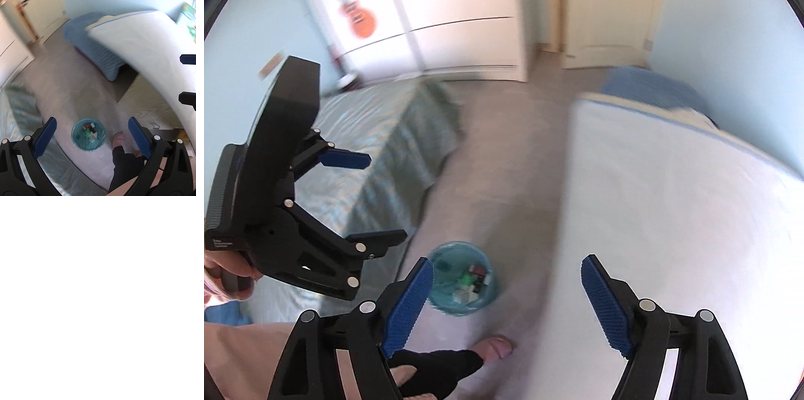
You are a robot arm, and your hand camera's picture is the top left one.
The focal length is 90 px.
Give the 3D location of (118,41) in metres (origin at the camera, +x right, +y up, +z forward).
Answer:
(0.058, 0.152, 0.212)

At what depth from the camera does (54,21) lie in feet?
3.702

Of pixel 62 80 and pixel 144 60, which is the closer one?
pixel 144 60

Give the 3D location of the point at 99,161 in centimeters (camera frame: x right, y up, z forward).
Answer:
(2.5, -61.6, 74.5)

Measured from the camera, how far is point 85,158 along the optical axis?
2.466ft

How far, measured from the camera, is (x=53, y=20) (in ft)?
3.638

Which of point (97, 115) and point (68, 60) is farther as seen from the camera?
point (68, 60)

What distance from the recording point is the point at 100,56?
25.28 inches

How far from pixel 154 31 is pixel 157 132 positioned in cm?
94.2

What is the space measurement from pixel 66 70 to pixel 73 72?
0.107 m

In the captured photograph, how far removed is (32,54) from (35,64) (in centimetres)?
21.6

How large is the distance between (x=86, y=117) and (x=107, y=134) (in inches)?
10.19

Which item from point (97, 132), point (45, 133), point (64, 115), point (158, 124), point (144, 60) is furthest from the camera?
point (64, 115)

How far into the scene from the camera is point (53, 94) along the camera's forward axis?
0.937 m

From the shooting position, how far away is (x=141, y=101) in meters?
0.447

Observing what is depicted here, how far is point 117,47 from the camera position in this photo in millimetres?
205

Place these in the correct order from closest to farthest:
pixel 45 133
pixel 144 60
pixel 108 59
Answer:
pixel 45 133 → pixel 144 60 → pixel 108 59

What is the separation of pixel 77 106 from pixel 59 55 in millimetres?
776

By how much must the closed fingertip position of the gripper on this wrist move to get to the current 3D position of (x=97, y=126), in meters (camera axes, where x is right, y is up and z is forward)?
(0.003, -0.205, 0.612)

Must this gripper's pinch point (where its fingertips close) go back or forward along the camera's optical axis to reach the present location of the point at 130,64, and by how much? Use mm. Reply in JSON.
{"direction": "forward", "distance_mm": 68}

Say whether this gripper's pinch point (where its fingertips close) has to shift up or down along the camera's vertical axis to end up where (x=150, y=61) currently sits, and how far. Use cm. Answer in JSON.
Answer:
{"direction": "up", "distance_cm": 11.8}

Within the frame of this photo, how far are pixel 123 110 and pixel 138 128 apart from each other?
79.1cm

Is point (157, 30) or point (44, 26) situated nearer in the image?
point (157, 30)

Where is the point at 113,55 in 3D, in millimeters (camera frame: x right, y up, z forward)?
(102, 266, 535)

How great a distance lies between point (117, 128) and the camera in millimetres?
836

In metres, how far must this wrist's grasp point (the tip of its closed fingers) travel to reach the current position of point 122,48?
0.184

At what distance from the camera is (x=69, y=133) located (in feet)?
2.699
